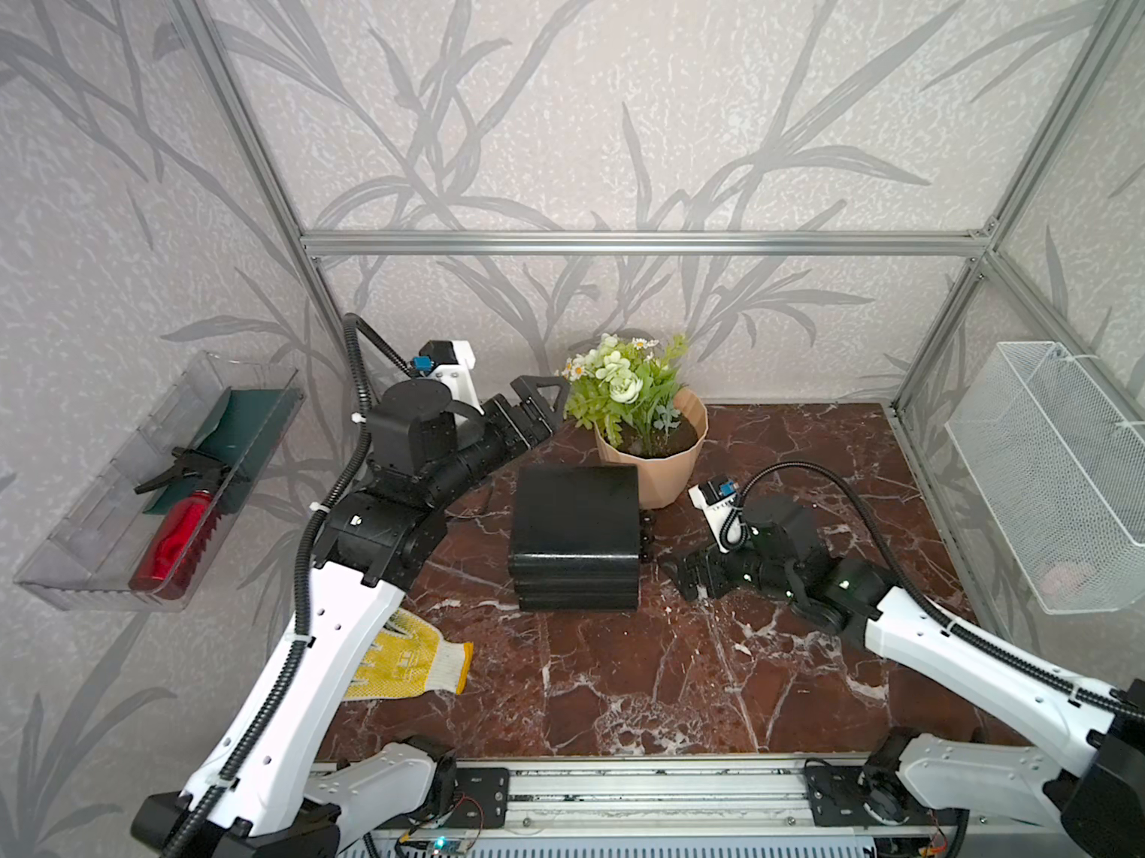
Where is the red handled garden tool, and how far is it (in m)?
(168, 565), 0.568 m
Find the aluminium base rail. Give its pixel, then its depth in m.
(540, 829), 0.730 m
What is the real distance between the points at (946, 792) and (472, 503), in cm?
82.8
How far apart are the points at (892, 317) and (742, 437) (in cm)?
37.8
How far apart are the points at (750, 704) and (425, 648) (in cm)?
51.1
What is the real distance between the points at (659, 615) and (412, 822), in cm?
44.6
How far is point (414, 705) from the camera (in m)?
0.831
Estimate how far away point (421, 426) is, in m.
0.455
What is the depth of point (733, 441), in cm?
116.8
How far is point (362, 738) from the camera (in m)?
0.804
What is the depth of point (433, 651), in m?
0.875
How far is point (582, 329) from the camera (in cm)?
112.7
